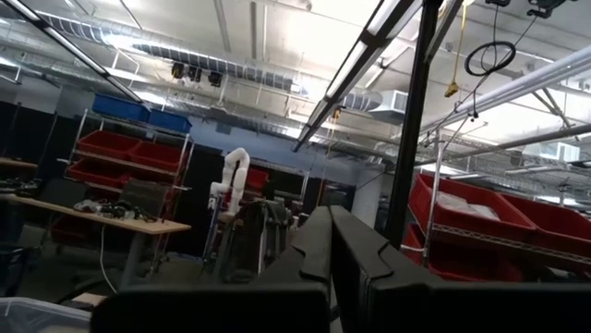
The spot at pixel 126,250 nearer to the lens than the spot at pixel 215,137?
yep
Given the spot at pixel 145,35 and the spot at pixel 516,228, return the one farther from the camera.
the spot at pixel 145,35
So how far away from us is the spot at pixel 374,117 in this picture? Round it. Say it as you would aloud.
three hundred seventy-four centimetres
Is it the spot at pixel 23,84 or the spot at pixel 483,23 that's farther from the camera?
the spot at pixel 23,84
